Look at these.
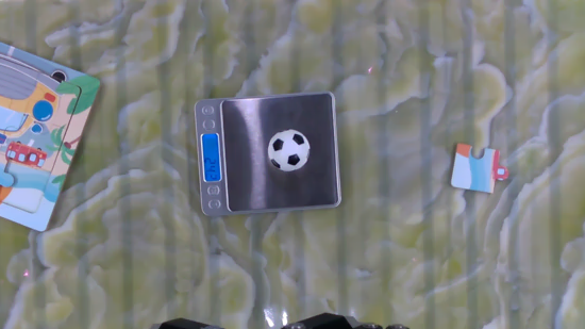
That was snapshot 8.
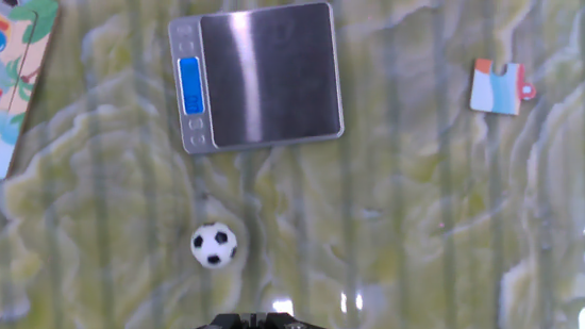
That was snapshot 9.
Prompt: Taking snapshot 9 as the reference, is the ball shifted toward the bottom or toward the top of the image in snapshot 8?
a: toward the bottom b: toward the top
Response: b: toward the top

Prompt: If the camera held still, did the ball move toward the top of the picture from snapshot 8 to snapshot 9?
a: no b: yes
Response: a: no

